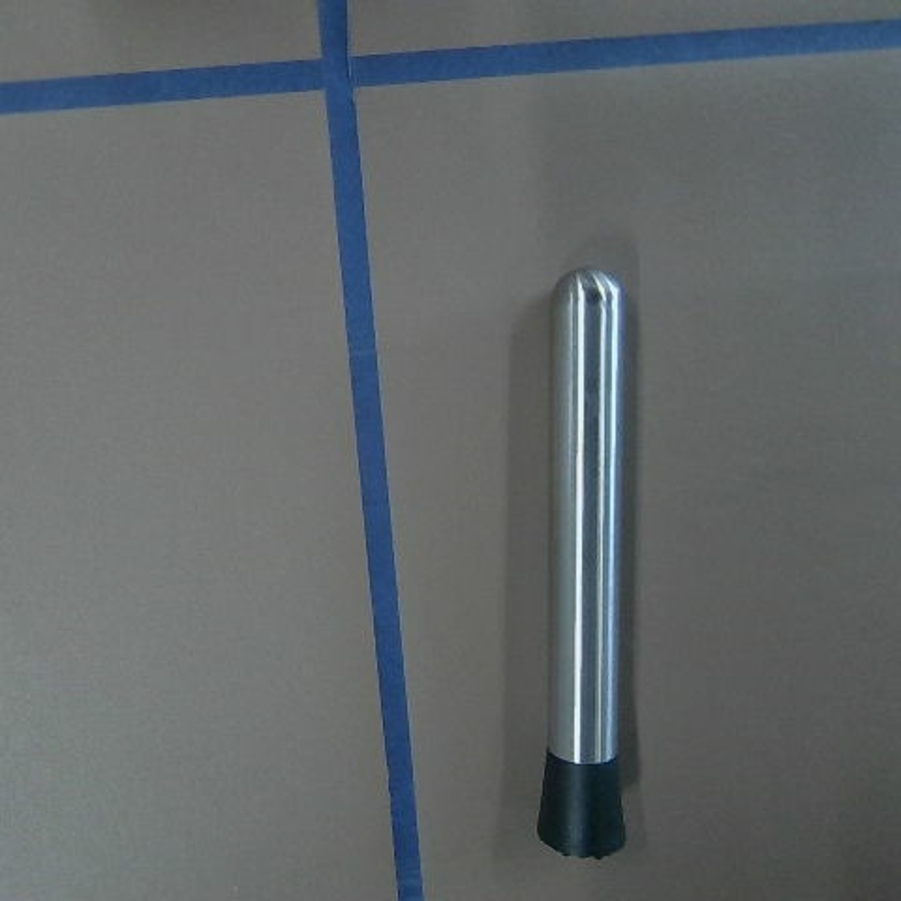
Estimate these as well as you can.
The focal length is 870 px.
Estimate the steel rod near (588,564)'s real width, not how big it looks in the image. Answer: It's about 2.7 centimeters across.
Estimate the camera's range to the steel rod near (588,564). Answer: 30.7 centimeters from the camera.
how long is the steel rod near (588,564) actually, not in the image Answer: About 20.9 centimeters.
